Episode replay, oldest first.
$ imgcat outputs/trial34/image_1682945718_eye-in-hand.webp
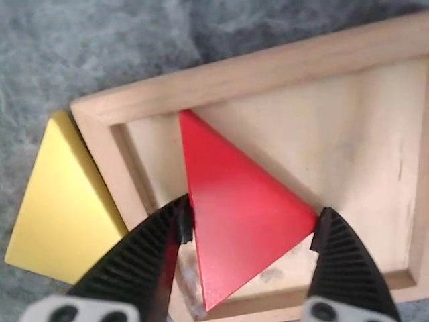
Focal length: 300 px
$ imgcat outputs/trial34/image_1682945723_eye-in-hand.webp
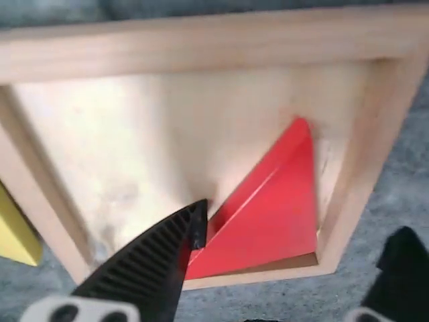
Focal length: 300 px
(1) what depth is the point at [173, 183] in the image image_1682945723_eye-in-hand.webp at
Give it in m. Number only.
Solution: 0.11
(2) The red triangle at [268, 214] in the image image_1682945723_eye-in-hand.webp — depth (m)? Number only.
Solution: 0.12
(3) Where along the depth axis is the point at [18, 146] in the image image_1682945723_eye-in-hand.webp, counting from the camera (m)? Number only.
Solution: 0.09
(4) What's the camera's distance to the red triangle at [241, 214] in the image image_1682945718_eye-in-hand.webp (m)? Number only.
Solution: 0.12
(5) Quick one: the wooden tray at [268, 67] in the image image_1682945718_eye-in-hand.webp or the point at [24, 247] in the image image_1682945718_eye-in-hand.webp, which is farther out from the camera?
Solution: point at [24, 247] in the image image_1682945718_eye-in-hand.webp
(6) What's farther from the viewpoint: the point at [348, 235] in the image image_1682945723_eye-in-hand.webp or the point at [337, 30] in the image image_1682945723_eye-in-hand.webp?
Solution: point at [348, 235] in the image image_1682945723_eye-in-hand.webp
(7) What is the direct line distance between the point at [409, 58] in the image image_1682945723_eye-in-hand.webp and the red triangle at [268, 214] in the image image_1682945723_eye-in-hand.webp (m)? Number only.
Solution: 0.07
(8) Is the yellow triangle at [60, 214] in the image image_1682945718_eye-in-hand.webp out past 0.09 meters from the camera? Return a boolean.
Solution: True
